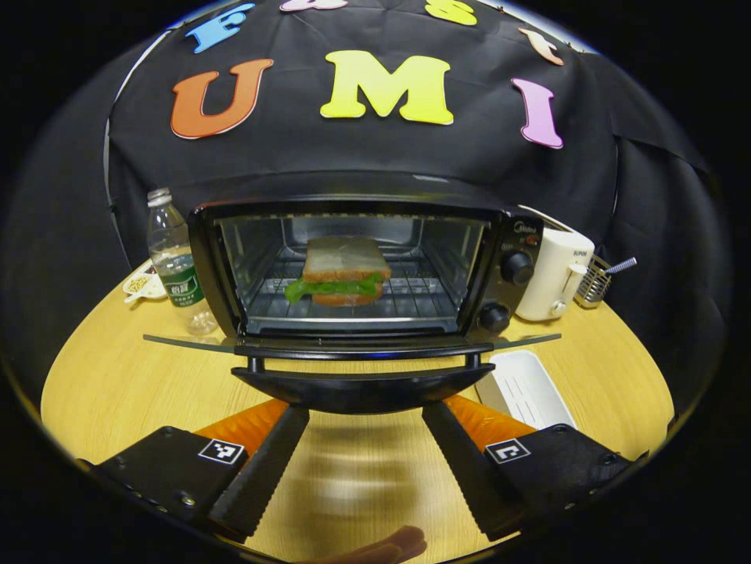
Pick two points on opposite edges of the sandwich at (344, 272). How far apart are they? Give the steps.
Real size ≈ 9.5 cm
Opposite edges: (302, 272), (390, 272)
Size in pixels = 390 - 302 = 88 px
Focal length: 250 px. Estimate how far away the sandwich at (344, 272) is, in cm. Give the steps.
Depth = focal length * real size / size in pixels = 250 * 9.5 / 88 = 27.0 cm
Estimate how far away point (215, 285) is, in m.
0.21
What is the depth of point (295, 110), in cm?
42.8
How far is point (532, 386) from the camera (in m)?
0.21
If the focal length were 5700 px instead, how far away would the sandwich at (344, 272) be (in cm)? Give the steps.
Depth = focal length * real size / size in pixels = 5700 * 9.5 / 88 = 615.3 cm
